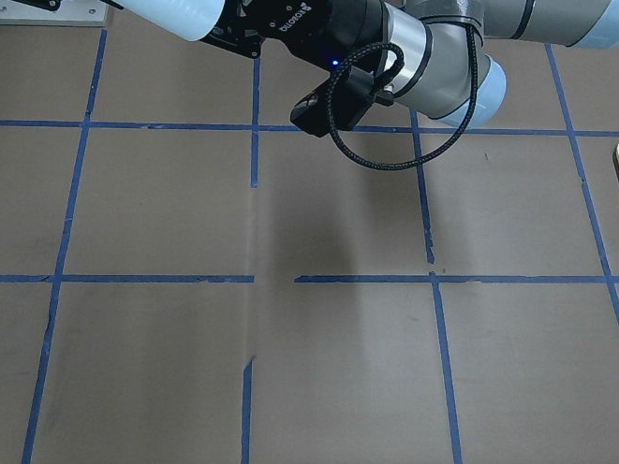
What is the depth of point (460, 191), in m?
0.937
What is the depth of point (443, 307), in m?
0.844
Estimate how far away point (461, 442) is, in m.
0.765
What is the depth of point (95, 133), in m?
0.951
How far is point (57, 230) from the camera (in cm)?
87.2
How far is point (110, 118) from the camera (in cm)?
96.9
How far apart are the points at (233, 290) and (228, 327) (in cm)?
4.8
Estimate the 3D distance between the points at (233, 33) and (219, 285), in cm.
37.6
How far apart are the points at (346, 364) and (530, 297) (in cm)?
26.2
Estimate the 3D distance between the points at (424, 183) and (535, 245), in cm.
17.3
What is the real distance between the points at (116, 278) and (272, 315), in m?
0.207
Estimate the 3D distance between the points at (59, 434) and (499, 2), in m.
0.670
